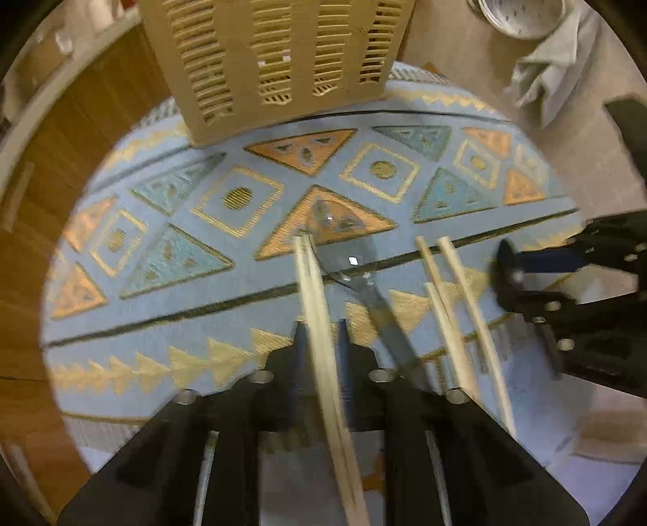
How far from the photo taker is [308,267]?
142 millimetres

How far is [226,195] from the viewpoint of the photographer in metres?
0.153

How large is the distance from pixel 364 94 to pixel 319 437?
0.262m

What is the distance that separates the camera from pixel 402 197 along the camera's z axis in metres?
0.161

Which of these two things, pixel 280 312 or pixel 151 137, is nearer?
pixel 280 312

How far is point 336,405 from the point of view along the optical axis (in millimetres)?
118

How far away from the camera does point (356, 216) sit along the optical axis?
0.505ft

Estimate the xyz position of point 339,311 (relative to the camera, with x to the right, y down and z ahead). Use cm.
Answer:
(0.9, 2.4, 13.6)

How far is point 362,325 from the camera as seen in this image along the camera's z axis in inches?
5.31

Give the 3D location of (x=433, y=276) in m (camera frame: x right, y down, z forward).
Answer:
(0.068, 0.005, 0.144)

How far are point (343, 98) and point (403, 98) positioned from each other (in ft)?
0.234

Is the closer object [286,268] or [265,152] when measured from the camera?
[286,268]

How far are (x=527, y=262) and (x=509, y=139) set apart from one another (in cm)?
17.4

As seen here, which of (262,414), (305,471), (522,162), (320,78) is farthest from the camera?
(522,162)

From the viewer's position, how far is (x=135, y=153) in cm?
16.2

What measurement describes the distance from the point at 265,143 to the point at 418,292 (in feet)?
0.492

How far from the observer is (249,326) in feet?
0.428

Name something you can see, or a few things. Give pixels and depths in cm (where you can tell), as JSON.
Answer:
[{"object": "grey cloth", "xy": [542, 81]}, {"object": "beige slotted basket", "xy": [282, 60], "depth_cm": 12.2}, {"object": "clear spoon", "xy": [344, 242]}, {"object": "perforated metal pan", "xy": [521, 15]}]
